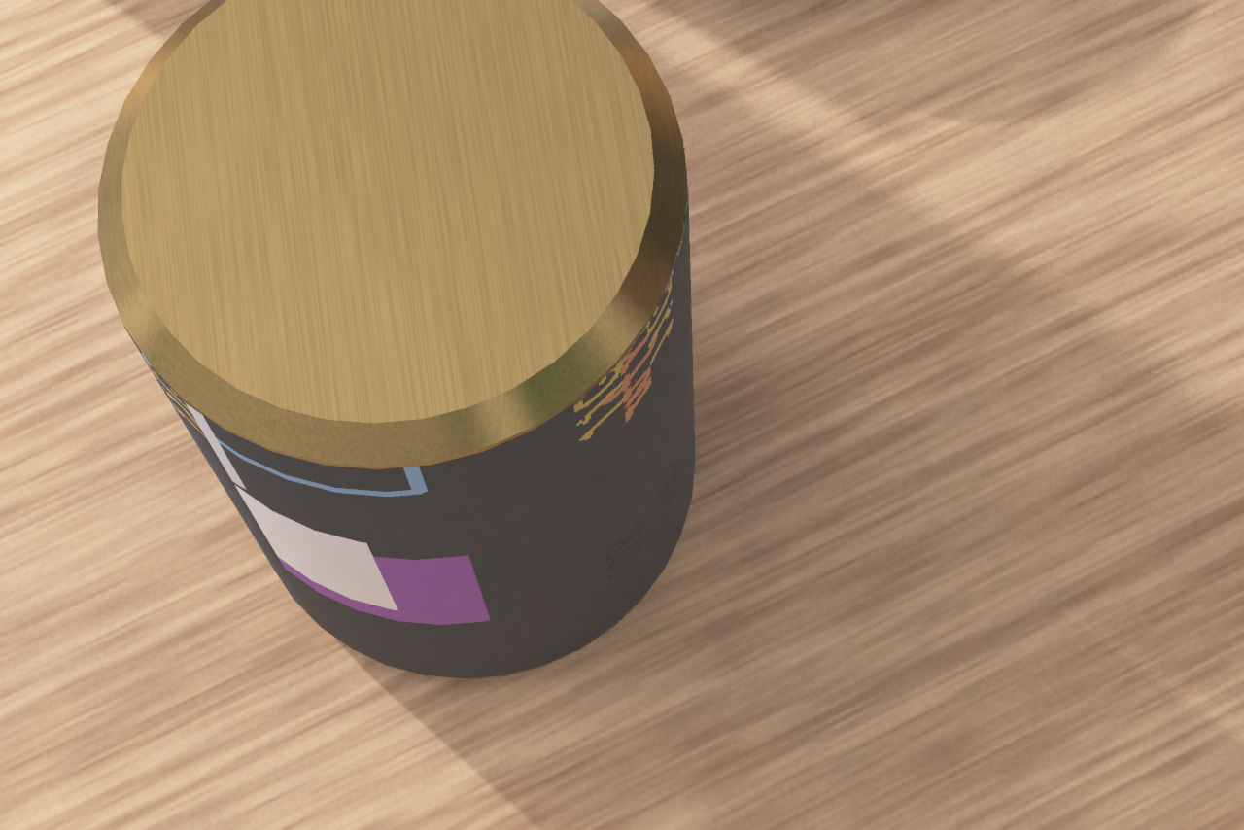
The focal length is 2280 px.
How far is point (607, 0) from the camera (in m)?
0.415
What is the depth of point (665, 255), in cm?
27.9
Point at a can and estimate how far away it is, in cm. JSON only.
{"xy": [420, 309], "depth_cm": 27.4}
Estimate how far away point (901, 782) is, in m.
0.362
